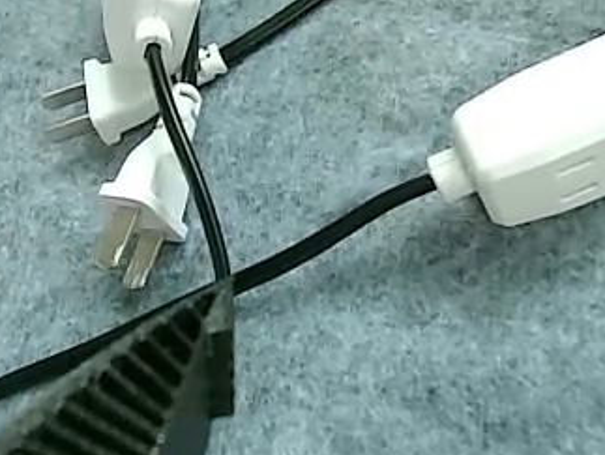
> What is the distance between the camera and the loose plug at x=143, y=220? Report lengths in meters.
0.188 meters
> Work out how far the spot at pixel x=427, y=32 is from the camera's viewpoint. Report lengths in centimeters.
20.8 centimeters
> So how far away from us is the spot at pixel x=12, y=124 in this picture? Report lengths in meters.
0.233 meters
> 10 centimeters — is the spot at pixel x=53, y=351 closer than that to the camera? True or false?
False
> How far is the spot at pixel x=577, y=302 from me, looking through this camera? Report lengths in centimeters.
17.1 centimeters
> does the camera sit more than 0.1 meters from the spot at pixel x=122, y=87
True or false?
True
